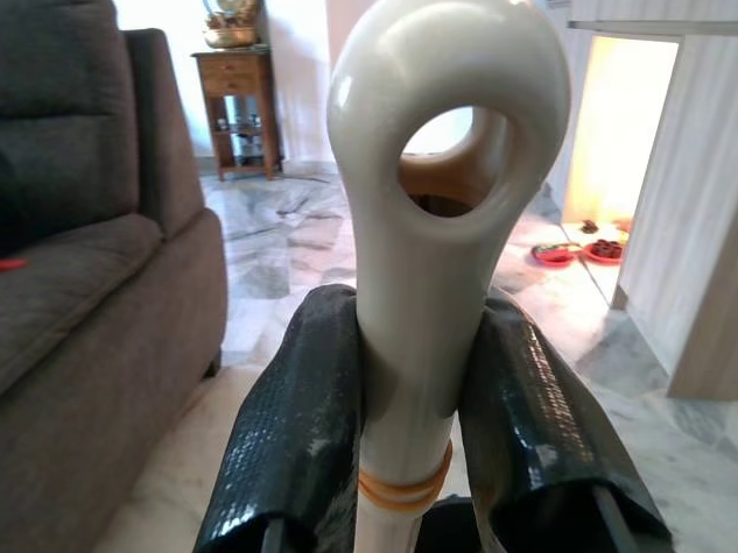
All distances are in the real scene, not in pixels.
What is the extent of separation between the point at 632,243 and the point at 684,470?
25.08 inches

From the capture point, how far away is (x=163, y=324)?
2.921 ft

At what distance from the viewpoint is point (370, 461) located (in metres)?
0.098

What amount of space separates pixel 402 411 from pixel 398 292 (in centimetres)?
2.7

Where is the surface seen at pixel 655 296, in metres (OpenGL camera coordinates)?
(0.733, -0.051, -1.213)

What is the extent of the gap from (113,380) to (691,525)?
1.044 meters

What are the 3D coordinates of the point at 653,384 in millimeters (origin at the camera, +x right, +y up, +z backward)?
(710, -271, -1185)

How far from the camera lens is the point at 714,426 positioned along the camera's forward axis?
106.3 centimetres

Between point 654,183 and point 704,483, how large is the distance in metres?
0.722

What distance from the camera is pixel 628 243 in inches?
53.99

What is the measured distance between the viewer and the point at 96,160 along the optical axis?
81.7 cm

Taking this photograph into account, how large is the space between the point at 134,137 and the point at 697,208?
116.4cm

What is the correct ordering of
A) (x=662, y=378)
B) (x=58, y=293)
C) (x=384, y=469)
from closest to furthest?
1. (x=384, y=469)
2. (x=58, y=293)
3. (x=662, y=378)

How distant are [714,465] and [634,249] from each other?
0.592 meters

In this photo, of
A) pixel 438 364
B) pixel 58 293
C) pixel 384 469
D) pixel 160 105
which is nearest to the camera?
pixel 438 364

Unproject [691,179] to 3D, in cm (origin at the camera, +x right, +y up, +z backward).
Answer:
(72.8, 21.8, -106.7)

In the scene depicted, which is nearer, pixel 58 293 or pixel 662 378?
pixel 58 293

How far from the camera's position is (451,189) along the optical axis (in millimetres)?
70

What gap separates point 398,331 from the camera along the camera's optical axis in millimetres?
74

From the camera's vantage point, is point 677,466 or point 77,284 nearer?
point 77,284

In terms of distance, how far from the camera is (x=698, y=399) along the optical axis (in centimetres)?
113.3

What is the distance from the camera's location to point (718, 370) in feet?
3.561

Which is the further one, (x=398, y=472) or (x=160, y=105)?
(x=160, y=105)
